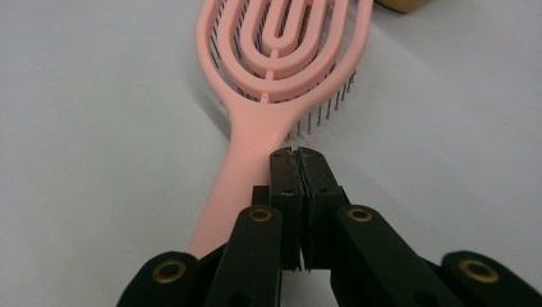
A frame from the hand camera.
Prompt: How far do you reckon the hairbrush located at (281, 44) is from the surface at (180, 196)? Tell me briefly.
Response: It comes to 77 mm.

Prompt: What distance separates the surface at (540, 113) from the surface at (393, 142)? Tell me briefly.
Response: Somewhere around 84 mm.

Prompt: Q: distance between the surface at (257, 74) and the surface at (113, 127)? Tell me briefly.
Response: About 74 mm apart.

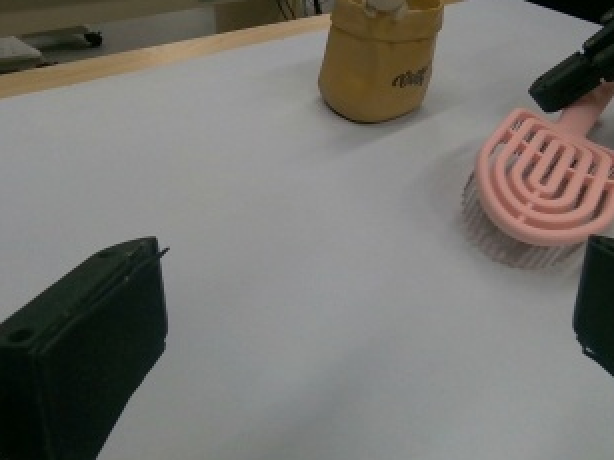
Prompt: How far do you reckon the surface at (483, 349) is from the tan pouch located at (381, 55)? Tell me briefly.
Response: It comes to 196 mm.

Prompt: What distance separates the surface at (427, 297) from the surface at (313, 207)? Tell me briefly.
Response: Somewhere around 82 mm.

Prompt: Q: distance between the surface at (197, 351) and the surface at (547, 59)? Tell me briefly.
Response: About 455 mm apart.

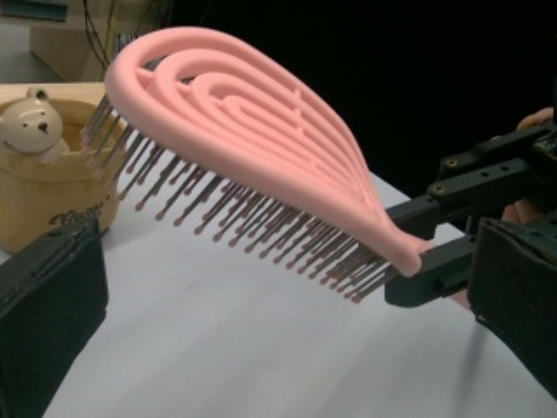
Prompt: How far do you reckon the bear cup located at (39, 171) is from the surface at (261, 377)? Tell me briefly.
Response: It comes to 175 mm.

Prompt: What distance separates the surface at (40, 267) from the surface at (65, 384)? Tell me briefly.
Response: Somewhere around 153 mm.

Prompt: Q: distance between the surface at (399, 375) and the surface at (279, 338)? Tell me briefly.
Response: About 92 mm apart.

